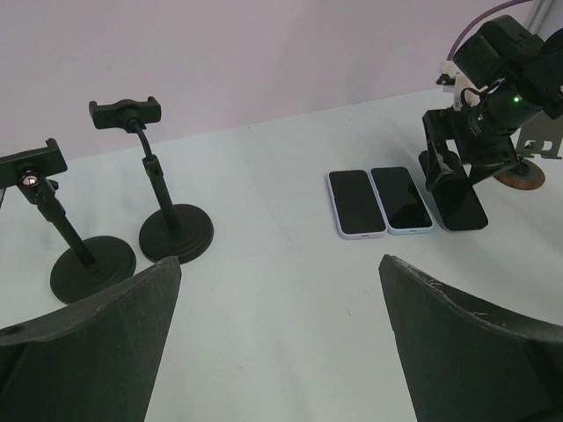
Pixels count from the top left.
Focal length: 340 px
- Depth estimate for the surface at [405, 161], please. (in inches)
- It's roughly 25.8in from the lens.
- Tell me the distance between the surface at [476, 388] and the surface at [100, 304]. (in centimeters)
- roughly 9.3cm
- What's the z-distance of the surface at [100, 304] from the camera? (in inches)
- Close to 3.5in.
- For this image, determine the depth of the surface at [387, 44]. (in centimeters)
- That's 71.0cm.
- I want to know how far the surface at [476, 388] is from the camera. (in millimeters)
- 75mm.
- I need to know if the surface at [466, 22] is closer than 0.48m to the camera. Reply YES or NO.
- NO
